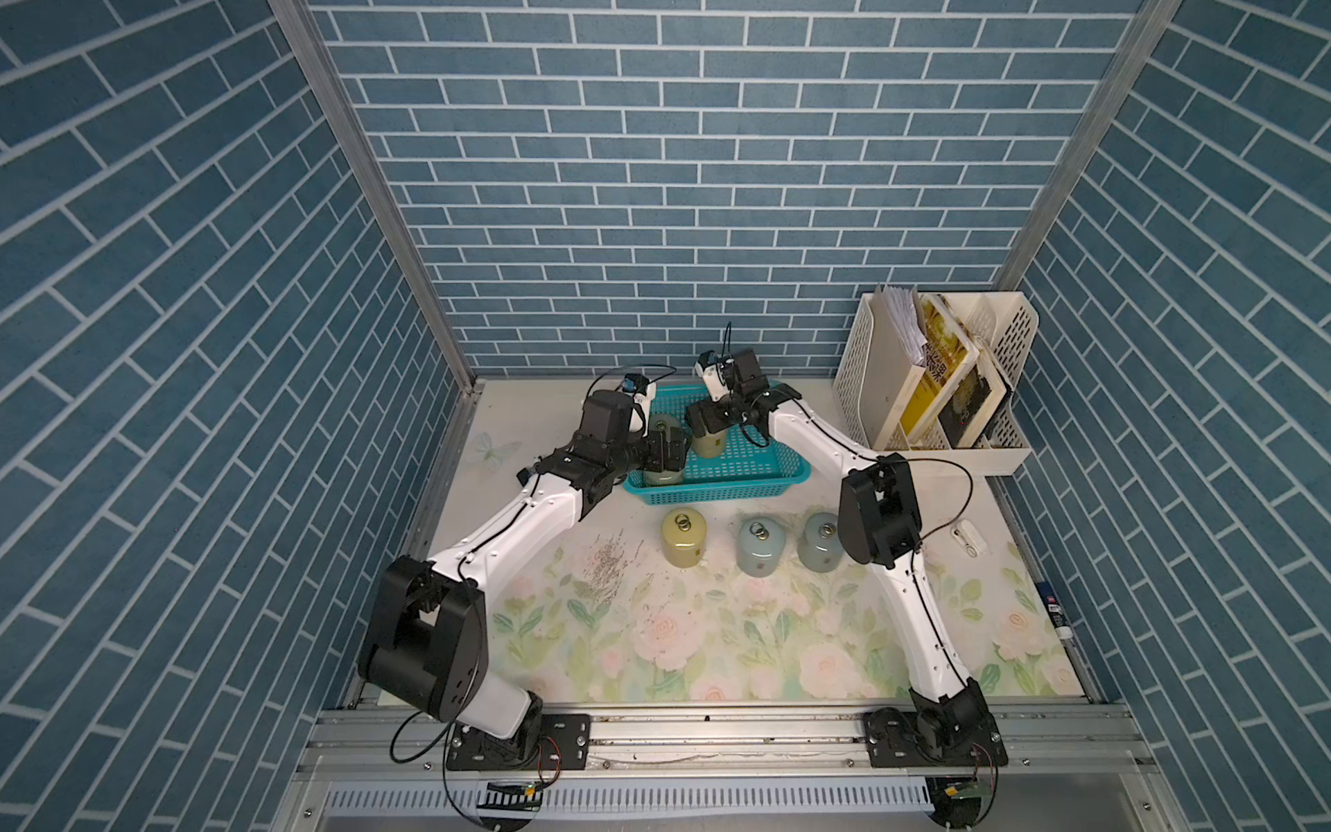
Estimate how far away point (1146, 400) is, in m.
0.75
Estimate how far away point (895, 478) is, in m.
0.64
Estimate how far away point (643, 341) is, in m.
1.20
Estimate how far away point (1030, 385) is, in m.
1.00
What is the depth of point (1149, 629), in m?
0.75
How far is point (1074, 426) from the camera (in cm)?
89.1
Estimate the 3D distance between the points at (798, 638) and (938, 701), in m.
0.24
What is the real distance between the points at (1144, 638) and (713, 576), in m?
0.65
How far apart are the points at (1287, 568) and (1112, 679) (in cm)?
34.2
